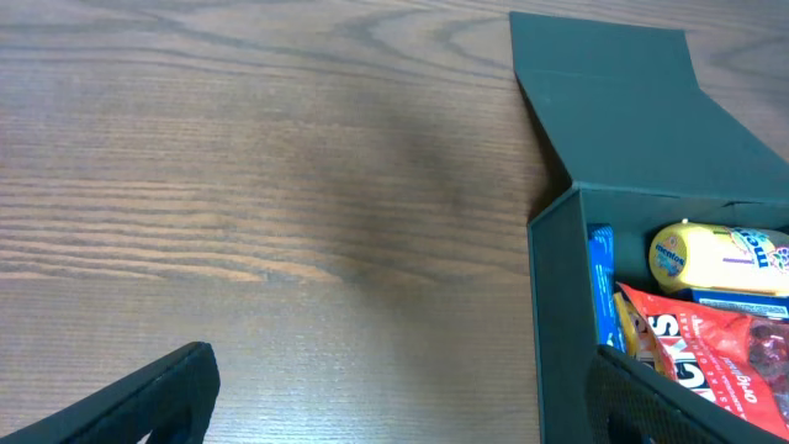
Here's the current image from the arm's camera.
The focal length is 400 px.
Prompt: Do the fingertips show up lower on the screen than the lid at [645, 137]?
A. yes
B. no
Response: A

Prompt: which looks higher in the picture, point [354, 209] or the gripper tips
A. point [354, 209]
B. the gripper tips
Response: A

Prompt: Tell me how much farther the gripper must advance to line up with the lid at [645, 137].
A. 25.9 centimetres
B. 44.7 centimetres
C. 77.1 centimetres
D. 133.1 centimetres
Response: A

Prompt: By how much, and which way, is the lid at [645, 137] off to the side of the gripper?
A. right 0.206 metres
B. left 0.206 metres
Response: A

